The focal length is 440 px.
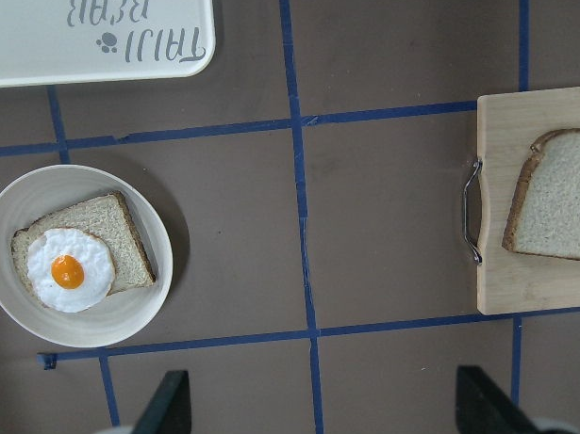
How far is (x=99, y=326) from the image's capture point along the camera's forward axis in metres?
0.484

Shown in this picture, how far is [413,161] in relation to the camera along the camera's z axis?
46.7cm

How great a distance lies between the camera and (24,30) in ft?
1.413

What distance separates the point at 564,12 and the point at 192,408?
591 millimetres

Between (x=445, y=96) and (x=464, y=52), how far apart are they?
0.046 metres

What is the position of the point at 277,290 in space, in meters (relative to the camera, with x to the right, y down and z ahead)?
(-0.014, 0.083, 0.493)

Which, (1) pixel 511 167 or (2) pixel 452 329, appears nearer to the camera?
(1) pixel 511 167

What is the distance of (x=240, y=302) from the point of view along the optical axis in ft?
1.625

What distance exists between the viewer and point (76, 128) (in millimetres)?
453

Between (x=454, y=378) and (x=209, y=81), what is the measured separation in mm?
437

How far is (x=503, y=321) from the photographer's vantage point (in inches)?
19.92

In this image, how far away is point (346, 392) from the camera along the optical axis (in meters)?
0.521

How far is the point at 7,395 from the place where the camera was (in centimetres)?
51.4

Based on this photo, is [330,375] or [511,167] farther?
[330,375]

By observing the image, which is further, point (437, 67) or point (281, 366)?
point (281, 366)

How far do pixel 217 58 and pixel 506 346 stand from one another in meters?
0.457

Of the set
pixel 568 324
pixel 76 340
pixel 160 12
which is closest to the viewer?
pixel 160 12

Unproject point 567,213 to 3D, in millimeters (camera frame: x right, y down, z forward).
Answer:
(286, -4, 453)

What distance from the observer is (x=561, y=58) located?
44.8 cm

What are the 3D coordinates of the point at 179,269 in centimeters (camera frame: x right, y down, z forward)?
(-12.3, 5.9, 48.6)

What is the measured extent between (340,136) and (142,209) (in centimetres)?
22.0

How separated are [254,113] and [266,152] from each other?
41 millimetres

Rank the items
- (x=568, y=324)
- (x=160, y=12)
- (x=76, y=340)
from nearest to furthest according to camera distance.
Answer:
(x=160, y=12)
(x=76, y=340)
(x=568, y=324)
